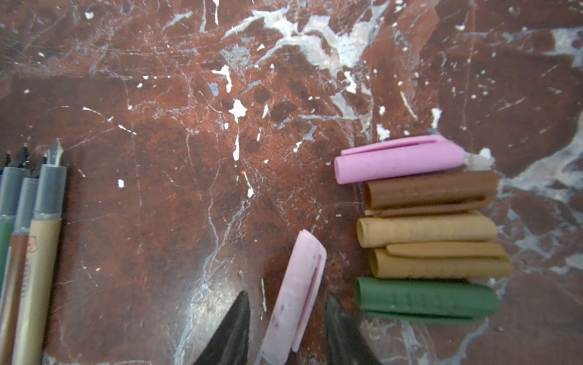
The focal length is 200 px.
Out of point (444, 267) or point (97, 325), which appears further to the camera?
point (97, 325)

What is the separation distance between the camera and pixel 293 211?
0.112 metres

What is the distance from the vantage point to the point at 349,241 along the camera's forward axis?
10.8cm

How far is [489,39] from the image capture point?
0.360ft

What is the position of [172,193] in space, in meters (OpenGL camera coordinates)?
(-0.065, -0.005, -0.121)

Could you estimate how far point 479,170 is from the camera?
10.4 centimetres

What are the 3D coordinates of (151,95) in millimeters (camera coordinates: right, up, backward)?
(-83, 52, -129)

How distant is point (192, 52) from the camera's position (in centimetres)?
12.9

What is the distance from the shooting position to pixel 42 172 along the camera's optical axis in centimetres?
12.1

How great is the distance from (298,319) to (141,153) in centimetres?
12.7

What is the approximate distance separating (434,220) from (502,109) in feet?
0.225

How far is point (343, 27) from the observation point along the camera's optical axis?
119 mm

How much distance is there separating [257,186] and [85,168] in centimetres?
11.2

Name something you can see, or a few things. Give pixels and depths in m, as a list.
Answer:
- pale pink pen cap (294, 293): 0.099 m

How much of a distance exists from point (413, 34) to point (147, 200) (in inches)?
6.98

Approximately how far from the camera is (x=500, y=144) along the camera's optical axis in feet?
0.343

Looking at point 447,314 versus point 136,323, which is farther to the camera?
point 136,323
